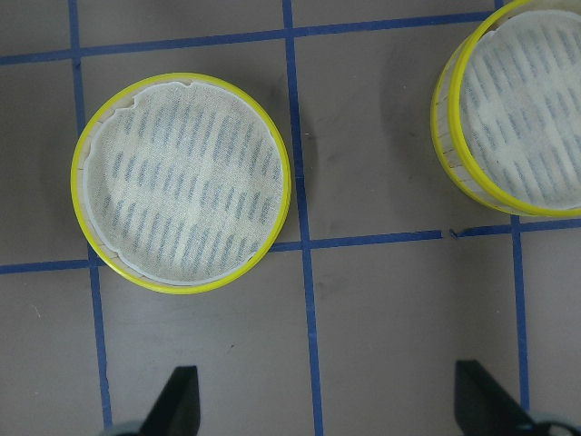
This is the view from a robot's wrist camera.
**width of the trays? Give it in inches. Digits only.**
8.5

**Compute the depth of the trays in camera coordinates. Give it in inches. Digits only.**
17.5

